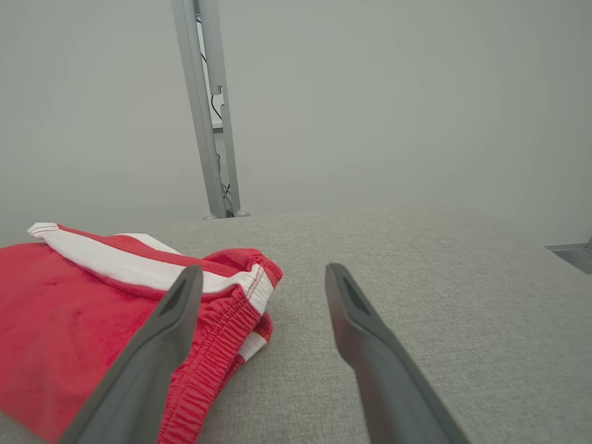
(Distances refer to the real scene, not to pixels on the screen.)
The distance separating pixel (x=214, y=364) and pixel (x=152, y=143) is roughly 57.6 cm.
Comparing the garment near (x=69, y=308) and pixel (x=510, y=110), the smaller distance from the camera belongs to the garment near (x=69, y=308).
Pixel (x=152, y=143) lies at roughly 60.0 cm from the camera.
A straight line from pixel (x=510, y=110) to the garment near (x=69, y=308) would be 82.0 cm long.
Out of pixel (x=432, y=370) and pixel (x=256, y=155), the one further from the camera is pixel (x=256, y=155).
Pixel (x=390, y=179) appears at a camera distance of 71.6 cm.
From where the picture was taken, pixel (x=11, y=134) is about 54.0 cm away.
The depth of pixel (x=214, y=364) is 13.8 cm.
